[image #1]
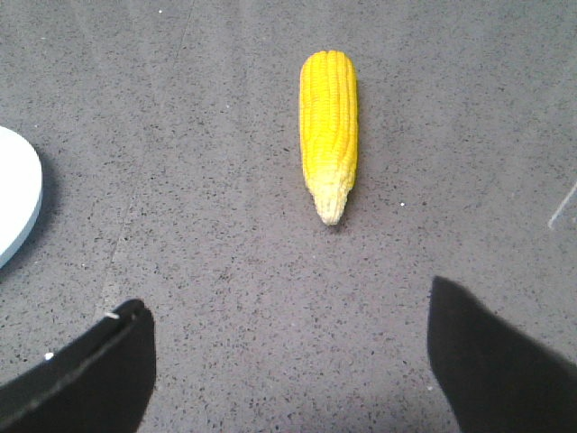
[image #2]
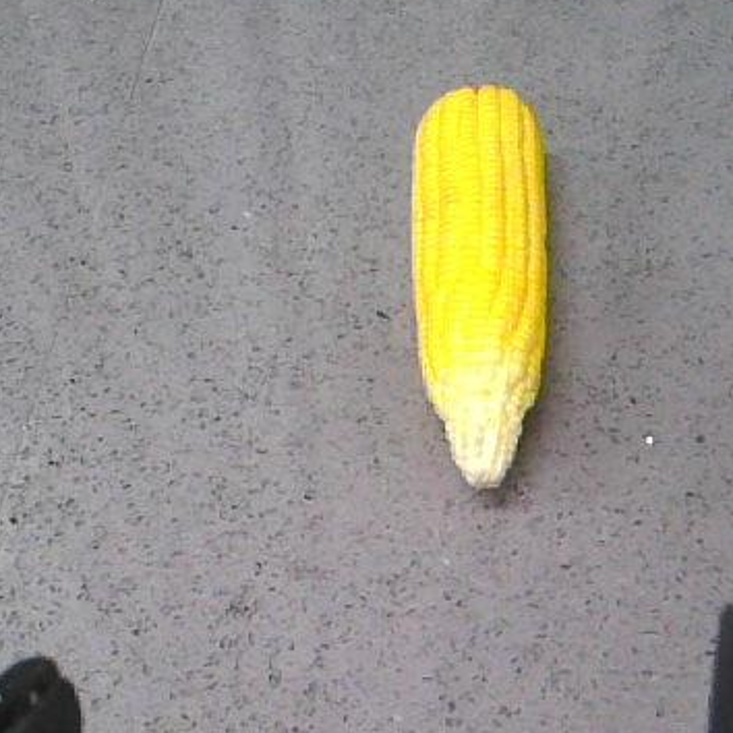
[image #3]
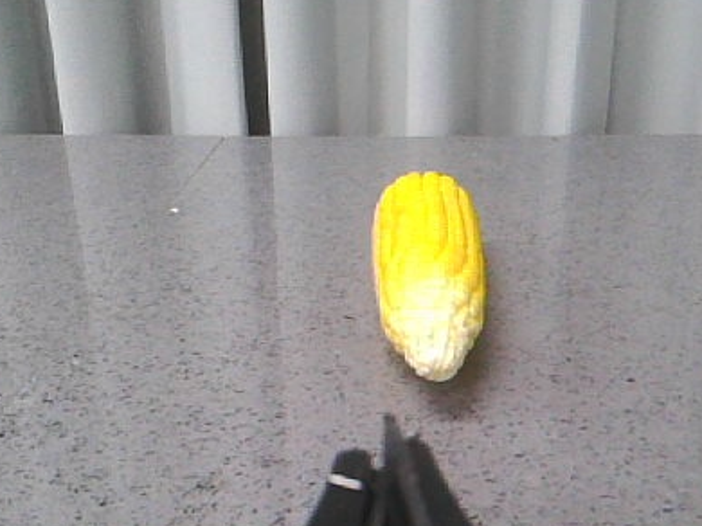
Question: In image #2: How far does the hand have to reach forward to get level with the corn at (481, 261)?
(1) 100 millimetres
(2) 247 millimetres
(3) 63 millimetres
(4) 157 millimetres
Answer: 2

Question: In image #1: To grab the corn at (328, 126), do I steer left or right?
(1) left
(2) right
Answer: 2

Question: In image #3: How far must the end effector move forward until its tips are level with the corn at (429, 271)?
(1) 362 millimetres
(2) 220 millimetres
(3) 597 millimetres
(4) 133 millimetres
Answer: 2

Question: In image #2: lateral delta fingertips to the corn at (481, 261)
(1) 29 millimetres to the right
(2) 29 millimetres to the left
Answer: 1

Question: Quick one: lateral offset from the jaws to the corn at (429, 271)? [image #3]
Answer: 18 millimetres to the right

